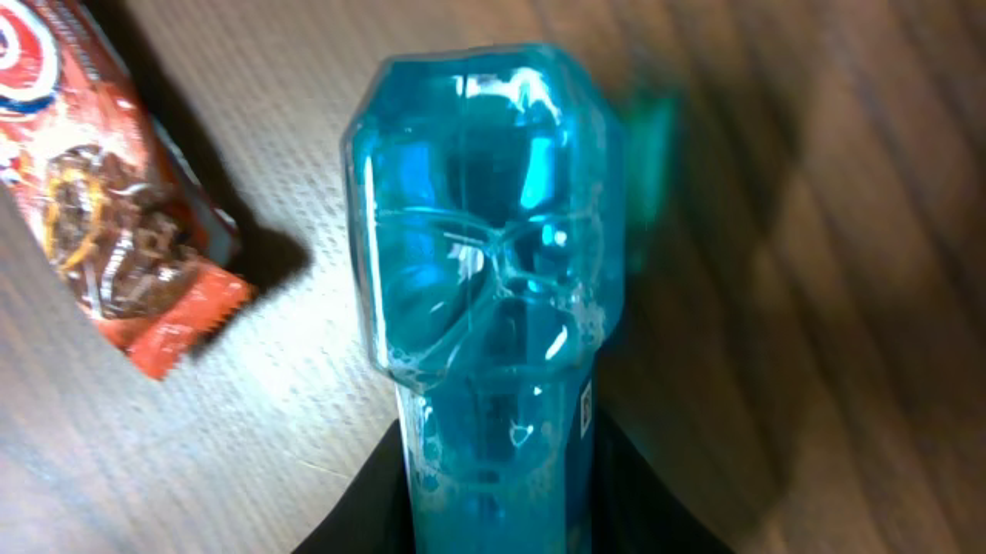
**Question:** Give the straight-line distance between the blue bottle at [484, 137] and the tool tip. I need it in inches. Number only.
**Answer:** 2.4

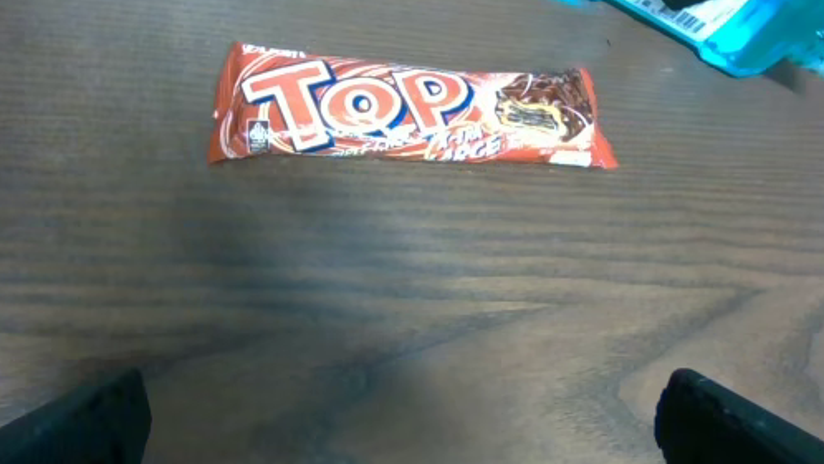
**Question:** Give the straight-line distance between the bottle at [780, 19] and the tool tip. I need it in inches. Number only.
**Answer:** 11.9

